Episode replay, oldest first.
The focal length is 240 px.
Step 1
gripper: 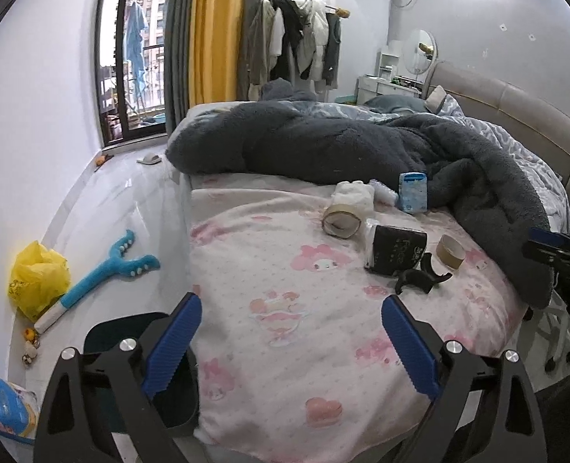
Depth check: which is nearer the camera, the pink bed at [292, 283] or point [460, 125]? pink bed at [292, 283]
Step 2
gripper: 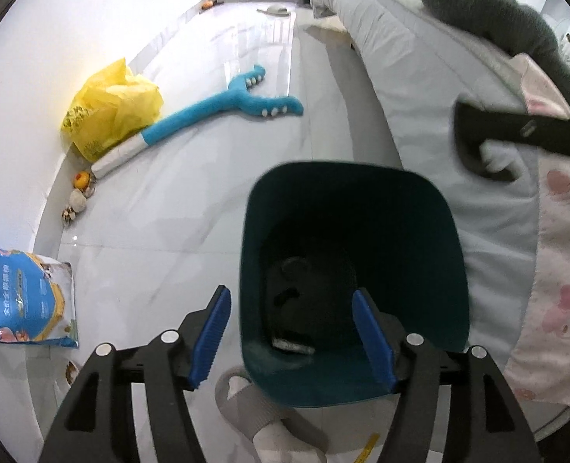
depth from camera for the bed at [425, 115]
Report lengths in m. 0.289
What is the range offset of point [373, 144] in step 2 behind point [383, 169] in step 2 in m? 0.385
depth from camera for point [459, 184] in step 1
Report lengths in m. 0.391
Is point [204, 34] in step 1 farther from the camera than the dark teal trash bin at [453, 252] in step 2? yes
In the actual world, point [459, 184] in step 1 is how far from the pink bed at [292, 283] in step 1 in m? 0.407
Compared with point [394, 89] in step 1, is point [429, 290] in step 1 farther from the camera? no
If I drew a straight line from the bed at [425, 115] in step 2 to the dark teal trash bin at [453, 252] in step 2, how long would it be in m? 0.217
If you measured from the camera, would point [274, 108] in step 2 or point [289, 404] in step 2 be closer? point [289, 404] in step 2
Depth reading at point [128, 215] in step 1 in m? 1.051
